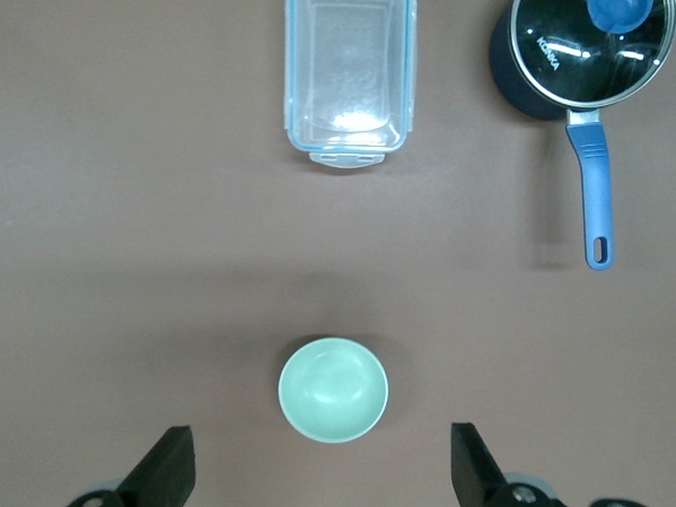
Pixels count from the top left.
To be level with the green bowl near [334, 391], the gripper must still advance 15.9 inches.
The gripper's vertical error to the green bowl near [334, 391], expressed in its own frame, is 5.7 inches down.
